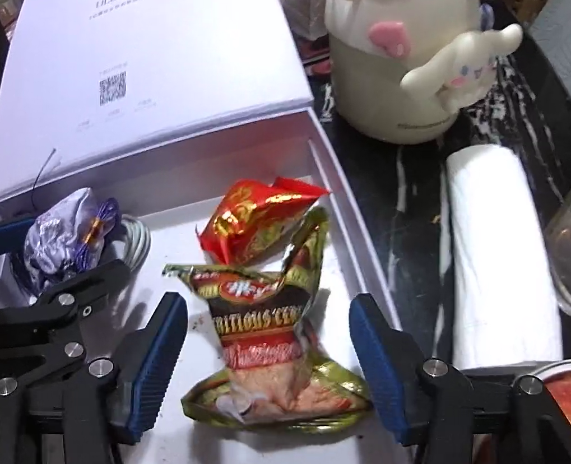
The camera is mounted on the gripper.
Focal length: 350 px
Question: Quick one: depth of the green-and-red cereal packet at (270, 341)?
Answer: Approximately 11.9cm.

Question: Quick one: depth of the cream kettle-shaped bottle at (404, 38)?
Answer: Approximately 14.2cm.

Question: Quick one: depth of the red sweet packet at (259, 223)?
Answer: Approximately 16.8cm.

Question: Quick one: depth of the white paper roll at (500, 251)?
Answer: Approximately 14.8cm.

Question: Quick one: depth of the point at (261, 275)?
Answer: Approximately 13.4cm.

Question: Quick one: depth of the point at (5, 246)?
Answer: Approximately 13.8cm.

